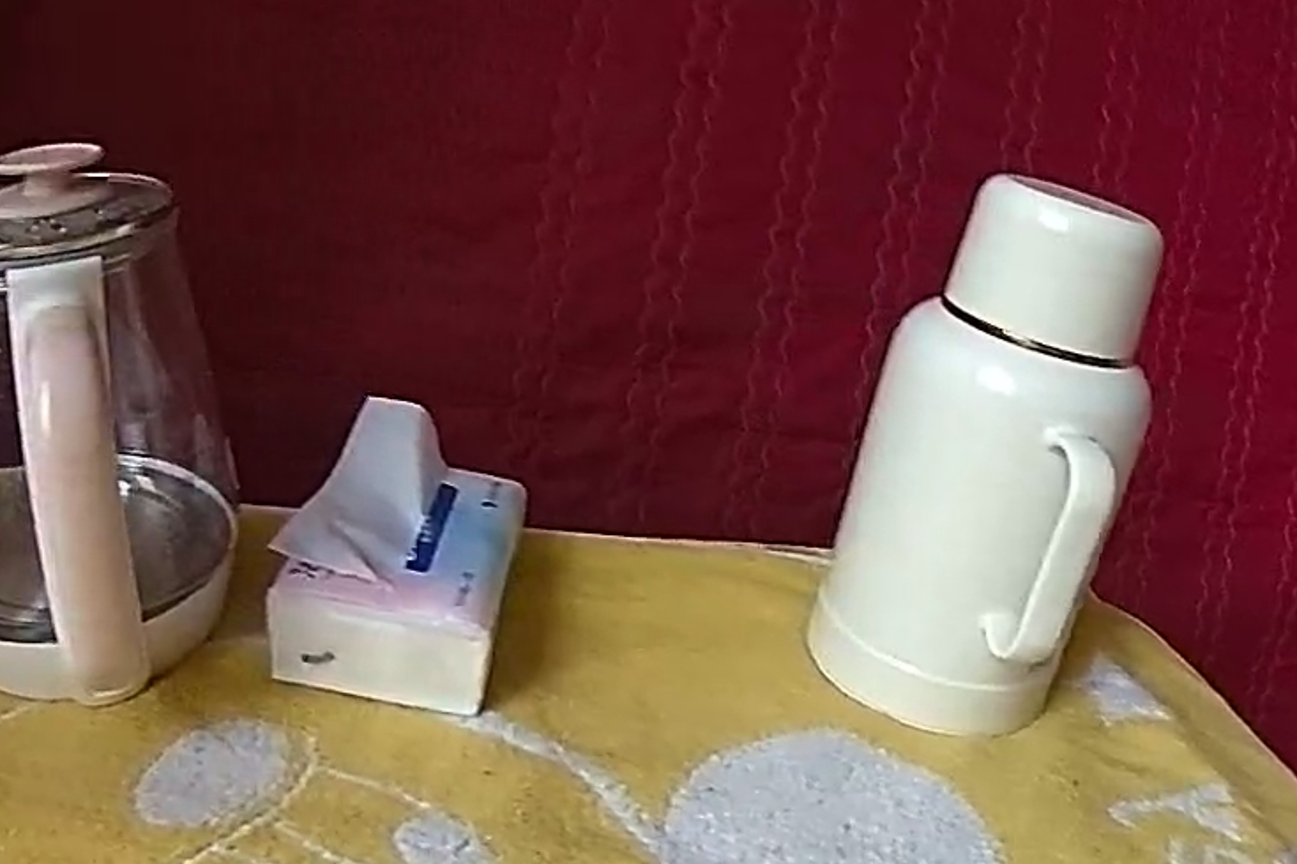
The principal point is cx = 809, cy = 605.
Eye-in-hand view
In inches, what is the displacement from the camera's optical center to the cream thermos jug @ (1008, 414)? Use the axes x right, y down, z forward.
(3.3, -2.8, 17.2)
